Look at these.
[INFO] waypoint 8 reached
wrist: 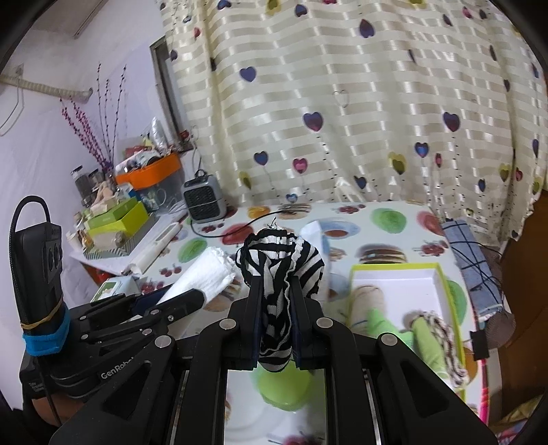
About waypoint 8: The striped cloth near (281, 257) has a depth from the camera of 12.8 cm.
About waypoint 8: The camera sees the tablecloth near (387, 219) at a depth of 43.3 cm.
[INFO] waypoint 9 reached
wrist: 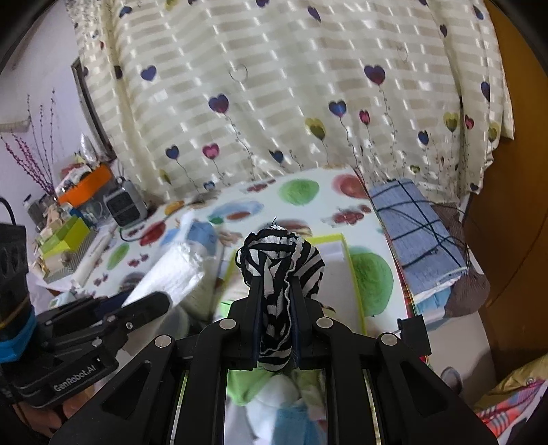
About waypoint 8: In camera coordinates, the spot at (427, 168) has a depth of 48.4 cm.
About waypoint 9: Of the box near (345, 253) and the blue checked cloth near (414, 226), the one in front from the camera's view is the box.
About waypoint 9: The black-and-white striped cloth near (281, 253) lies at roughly 13.0 cm from the camera.
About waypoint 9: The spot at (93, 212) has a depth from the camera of 63.1 cm.
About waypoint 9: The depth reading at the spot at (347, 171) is 43.2 cm.
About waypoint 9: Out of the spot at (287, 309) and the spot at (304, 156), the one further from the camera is the spot at (304, 156).
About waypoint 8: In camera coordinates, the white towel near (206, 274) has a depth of 17.1 cm.
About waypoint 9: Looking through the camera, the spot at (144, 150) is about 56.8 cm away.
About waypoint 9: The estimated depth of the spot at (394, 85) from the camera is 41.2 cm.
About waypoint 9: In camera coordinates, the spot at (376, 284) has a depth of 22.7 cm.
